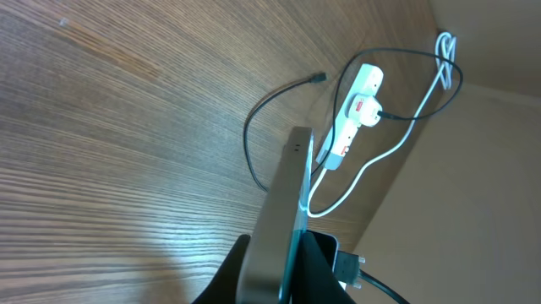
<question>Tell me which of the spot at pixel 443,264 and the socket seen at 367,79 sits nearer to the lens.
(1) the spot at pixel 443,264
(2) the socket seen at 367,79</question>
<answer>2</answer>
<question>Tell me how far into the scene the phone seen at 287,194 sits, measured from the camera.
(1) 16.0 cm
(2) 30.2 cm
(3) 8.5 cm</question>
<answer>3</answer>
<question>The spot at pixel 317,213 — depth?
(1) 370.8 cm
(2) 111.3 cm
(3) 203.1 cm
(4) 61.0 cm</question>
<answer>4</answer>
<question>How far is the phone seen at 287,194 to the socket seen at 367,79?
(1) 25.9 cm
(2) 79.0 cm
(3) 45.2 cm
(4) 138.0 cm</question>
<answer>3</answer>
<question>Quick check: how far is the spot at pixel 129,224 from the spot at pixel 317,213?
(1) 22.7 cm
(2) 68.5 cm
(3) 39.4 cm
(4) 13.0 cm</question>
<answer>3</answer>
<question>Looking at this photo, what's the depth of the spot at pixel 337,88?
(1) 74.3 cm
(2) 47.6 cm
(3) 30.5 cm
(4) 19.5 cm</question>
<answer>2</answer>
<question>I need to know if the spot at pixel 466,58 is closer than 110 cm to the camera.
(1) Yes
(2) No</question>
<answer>1</answer>
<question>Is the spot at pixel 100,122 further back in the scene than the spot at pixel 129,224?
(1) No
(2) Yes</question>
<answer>1</answer>
